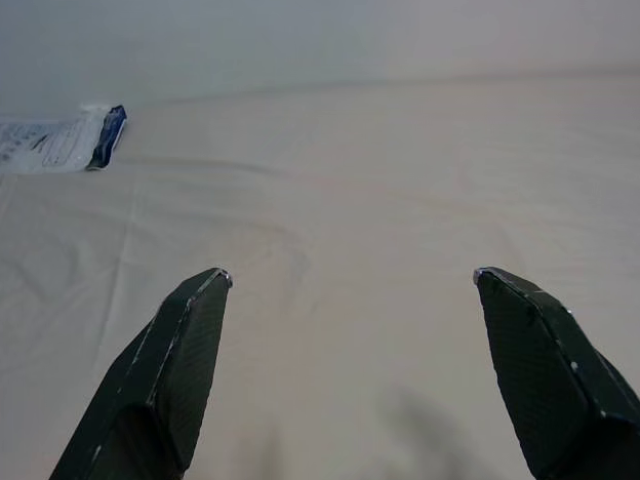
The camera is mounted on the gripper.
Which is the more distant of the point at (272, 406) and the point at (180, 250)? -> the point at (180, 250)
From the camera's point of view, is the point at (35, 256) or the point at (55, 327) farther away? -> the point at (35, 256)
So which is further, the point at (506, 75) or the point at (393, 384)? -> the point at (506, 75)
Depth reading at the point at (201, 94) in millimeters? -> 863 millimetres
